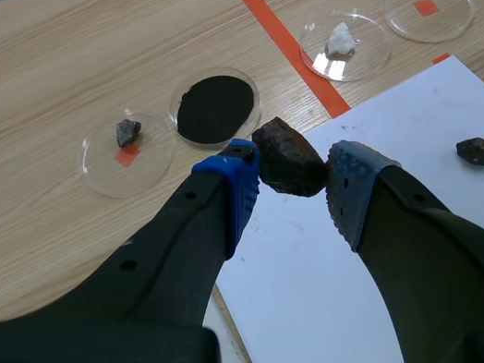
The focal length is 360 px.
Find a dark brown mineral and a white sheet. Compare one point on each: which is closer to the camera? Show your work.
Dark brown mineral: pixel (287, 159), depth ≈ 14.6 cm
White sheet: pixel (426, 175), depth ≈ 30.5 cm
Compare the depths: 14.6 < 30.5
Closer to the camera: dark brown mineral
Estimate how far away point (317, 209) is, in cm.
30.2
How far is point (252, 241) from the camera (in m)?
0.296
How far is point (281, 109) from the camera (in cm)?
35.0
